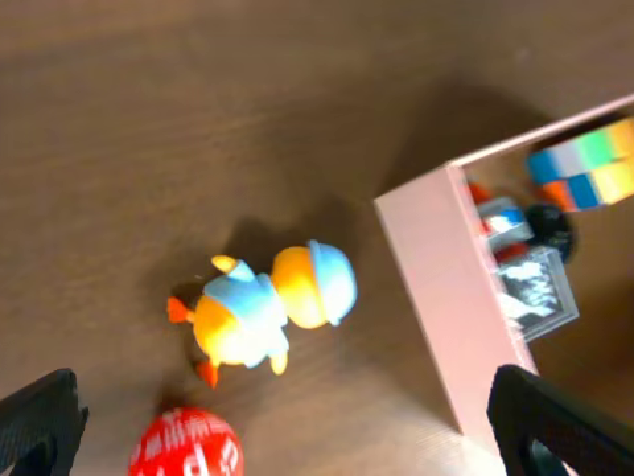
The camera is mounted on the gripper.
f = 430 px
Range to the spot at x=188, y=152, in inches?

approx. 11.5 inches

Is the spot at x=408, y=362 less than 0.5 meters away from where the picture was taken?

yes

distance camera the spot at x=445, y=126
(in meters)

approx. 0.335 meters

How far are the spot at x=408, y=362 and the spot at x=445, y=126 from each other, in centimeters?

approx. 18.0 centimeters

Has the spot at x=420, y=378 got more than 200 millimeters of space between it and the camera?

yes

